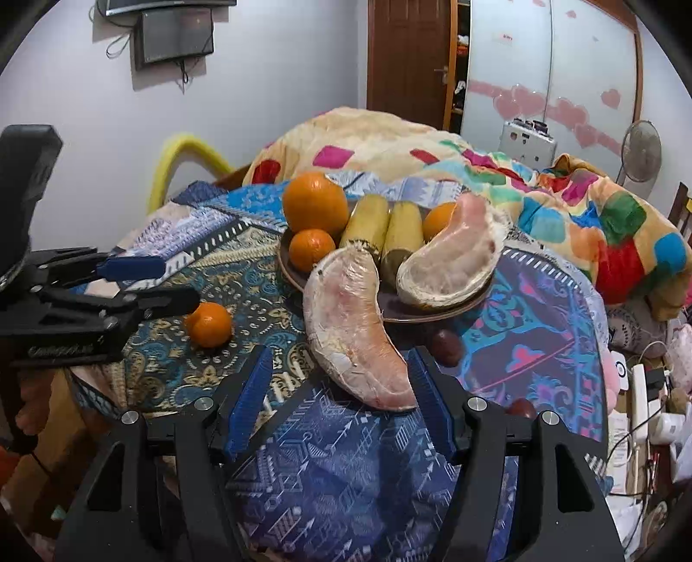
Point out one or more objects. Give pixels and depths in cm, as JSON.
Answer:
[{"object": "brown plate", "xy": [454, 309], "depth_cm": 16.9}, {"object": "big orange", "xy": [315, 202], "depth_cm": 20.9}, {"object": "pale pink pomelo wedge", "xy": [450, 260], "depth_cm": 17.4}, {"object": "small mandarin", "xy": [310, 250], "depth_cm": 19.9}]

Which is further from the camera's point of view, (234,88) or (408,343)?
(234,88)

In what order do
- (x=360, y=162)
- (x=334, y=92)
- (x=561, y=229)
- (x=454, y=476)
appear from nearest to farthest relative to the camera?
(x=454, y=476), (x=561, y=229), (x=360, y=162), (x=334, y=92)

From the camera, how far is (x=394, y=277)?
0.198 m

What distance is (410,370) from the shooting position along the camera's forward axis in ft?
0.361

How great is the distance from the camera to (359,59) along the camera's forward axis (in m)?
1.974

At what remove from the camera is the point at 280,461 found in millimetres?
112

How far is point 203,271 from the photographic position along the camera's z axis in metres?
0.237

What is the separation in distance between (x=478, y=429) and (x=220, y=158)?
152.5 centimetres

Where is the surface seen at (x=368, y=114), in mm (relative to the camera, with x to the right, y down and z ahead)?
(101, -571, 752)

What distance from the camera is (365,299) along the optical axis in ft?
0.499

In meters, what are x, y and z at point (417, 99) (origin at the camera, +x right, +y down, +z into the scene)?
(0.758, -1.793, 2.016)

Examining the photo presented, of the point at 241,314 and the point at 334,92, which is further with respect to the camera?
the point at 334,92

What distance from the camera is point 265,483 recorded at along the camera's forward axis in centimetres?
10.2

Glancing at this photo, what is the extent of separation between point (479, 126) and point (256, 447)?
2.148 metres

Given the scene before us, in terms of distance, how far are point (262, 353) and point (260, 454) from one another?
59 millimetres

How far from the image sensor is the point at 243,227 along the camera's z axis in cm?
30.0

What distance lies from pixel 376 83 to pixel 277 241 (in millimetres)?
2742
